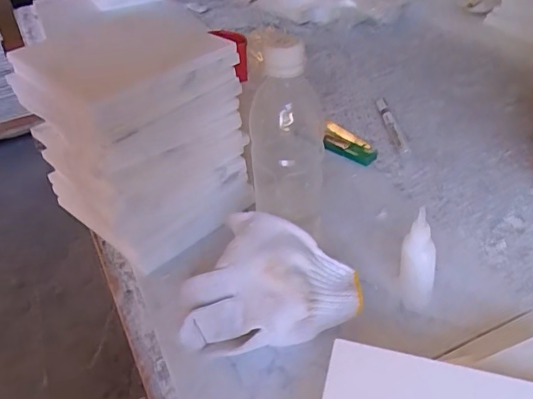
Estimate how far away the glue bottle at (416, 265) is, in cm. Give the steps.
Edge pixels: (423, 206), (413, 310)
Actual span ~ 8.9 cm
Span in the image = sqrt((423 - 413)**2 + (310 - 206)**2) = 104 px
Focal length ~ 490 px
Distance from the camera = focal length * actual span / span in the image = 490 * 8.9 / 104 = 41.9 cm
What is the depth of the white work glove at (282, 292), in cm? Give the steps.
Edge pixels: (180, 292), (362, 292)
Actual span ~ 15.3 cm
Span in the image = 362 - 180 = 182 px
Distance from the camera = focal length * actual span / span in the image = 490 * 15.3 / 182 = 41.2 cm
